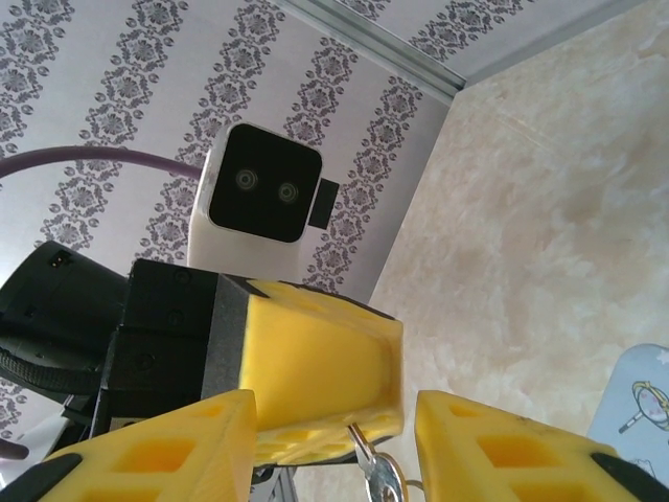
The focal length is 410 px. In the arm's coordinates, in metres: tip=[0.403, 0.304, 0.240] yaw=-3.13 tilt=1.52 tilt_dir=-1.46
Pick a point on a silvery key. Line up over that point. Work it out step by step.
Silvery key: at (373, 476)
Spot straight below the gripper: (337, 410)
Gap right in the picture: about -0.005 m, ignoring height (the point only appears right of the landing spot because of the viewpoint)
Gap up in the picture: about -0.010 m
Picture right, in the arm's axes = (cos(yaw), sin(yaw)) = (cos(-3.13), sin(-3.13)) = (-1.000, -0.012)
Picture up, in the arm's axes = (-sin(yaw), cos(yaw)) = (0.012, -1.000)
Move = gap right * picture right + gap up * picture up = -0.005 * (-1.000, -0.012) + (-0.010) * (0.012, -1.000) = (0.005, 0.010) m
New position = tip + move = (0.403, 0.304) + (0.005, 0.010) = (0.408, 0.314) m
Length of the move = sqrt(0.005^2 + 0.010^2) = 0.011 m
Already lined up (within 0.02 m)? 0.011 < 0.02, so yes
